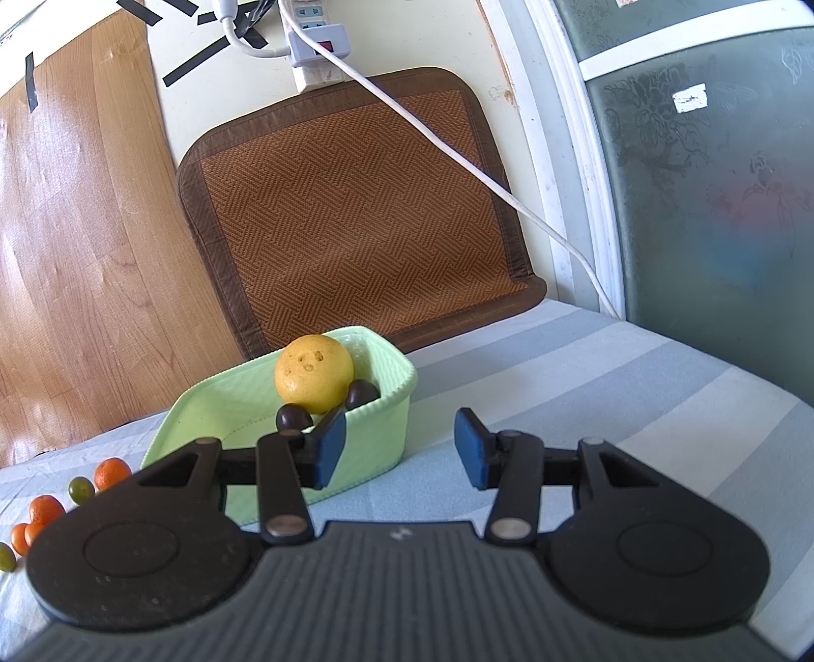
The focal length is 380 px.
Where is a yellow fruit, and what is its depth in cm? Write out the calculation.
Position in the image: (315, 368)
Edge pixels: (300, 404), (329, 337)
Apparent size = √((329 - 300)² + (404 - 337)²) = 73 px
Actual size ≈ 5.6 cm
Depth = focal length × actual size / apparent size = 380 × 5.6 / 73 = 29.2 cm
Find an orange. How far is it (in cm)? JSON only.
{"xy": [114, 470], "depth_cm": 24.0}
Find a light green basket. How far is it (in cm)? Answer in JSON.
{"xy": [235, 405], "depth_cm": 31.1}
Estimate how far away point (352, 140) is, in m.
0.389
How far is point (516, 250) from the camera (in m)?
0.480
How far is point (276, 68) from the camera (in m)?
0.367
